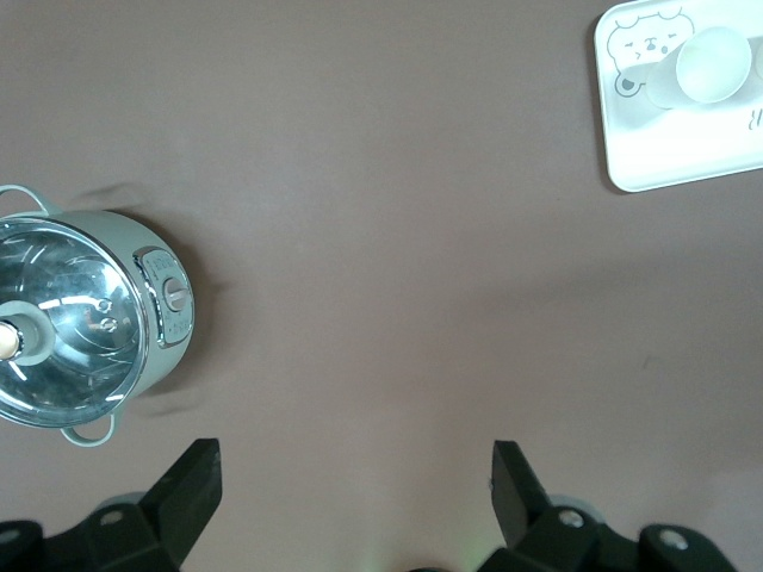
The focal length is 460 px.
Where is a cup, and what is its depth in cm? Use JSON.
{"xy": [706, 70], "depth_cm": 50.2}
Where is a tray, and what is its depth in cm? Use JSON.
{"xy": [658, 148], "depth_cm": 57.7}
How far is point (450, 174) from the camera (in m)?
0.592
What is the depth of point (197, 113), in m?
0.589
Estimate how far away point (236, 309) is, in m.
0.635
